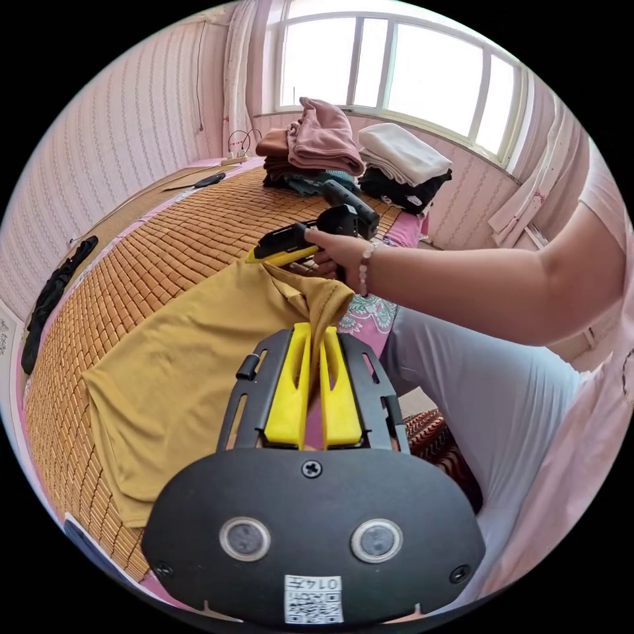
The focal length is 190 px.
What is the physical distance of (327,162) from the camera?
486 millimetres

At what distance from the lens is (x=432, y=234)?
1.46 meters

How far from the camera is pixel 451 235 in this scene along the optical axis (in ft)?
4.44

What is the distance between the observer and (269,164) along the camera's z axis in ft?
1.69

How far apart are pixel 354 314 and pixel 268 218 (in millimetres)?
403

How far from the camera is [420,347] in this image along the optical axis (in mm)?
319

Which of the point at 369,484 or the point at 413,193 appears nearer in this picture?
the point at 369,484

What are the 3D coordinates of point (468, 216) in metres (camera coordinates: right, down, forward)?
(1.259, -0.902, 1.120)

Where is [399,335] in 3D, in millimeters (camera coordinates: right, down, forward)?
(163, 26, 362)

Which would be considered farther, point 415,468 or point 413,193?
point 413,193

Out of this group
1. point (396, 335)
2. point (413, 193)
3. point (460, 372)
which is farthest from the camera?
point (413, 193)

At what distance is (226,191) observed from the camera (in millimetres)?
643

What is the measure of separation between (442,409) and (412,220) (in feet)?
2.04

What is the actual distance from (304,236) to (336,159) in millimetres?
479

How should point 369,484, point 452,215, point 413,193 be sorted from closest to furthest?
point 369,484, point 413,193, point 452,215

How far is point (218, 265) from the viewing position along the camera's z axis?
0.37 metres

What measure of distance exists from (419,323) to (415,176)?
558 mm

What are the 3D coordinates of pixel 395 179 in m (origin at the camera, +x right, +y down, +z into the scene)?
(0.279, -0.534, 0.539)

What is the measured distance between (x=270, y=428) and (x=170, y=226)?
2.588ft

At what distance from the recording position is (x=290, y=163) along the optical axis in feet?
1.61

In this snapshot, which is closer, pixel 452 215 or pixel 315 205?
pixel 315 205

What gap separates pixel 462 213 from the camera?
44.60 inches

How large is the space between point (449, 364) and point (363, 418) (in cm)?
28.0
